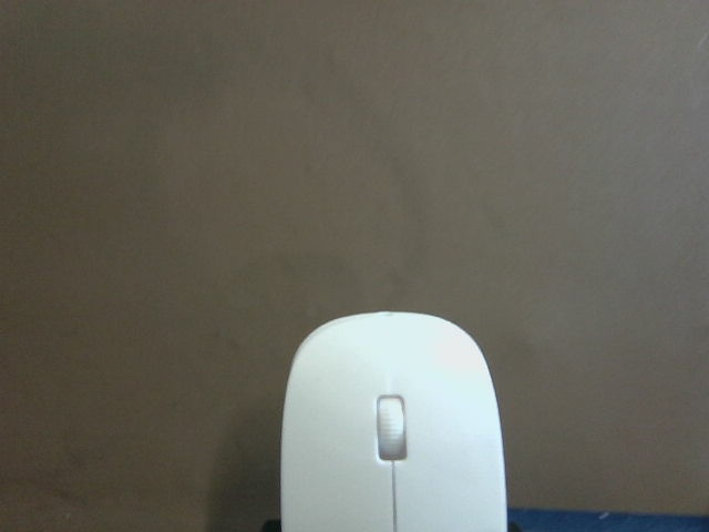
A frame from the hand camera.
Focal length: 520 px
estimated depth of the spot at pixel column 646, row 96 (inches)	8.8
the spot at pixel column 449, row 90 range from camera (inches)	8.7
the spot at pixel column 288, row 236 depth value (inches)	8.5
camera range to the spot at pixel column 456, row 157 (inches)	8.6
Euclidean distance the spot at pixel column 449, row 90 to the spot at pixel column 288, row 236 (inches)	3.7
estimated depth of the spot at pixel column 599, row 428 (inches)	8.6
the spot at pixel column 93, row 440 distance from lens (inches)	8.4
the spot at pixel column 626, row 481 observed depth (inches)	8.6
